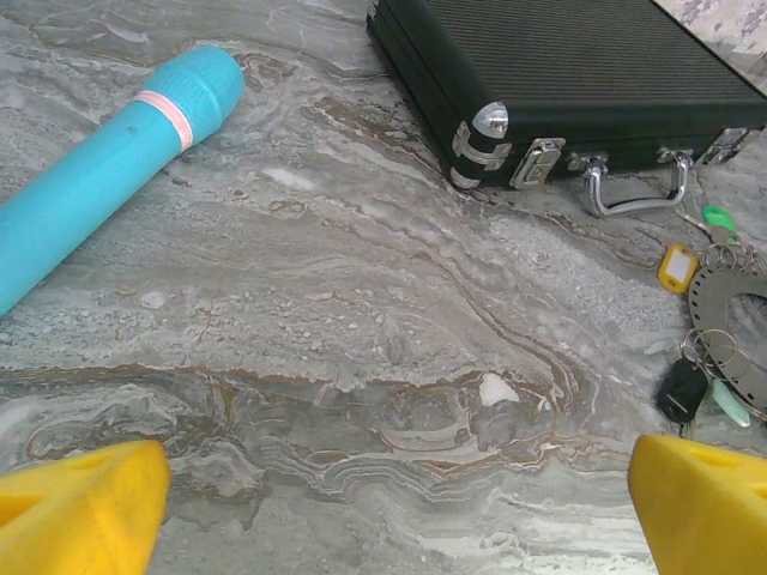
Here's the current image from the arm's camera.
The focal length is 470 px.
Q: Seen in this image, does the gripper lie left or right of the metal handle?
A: left
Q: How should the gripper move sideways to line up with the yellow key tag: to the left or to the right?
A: right
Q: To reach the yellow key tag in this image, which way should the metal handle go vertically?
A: down
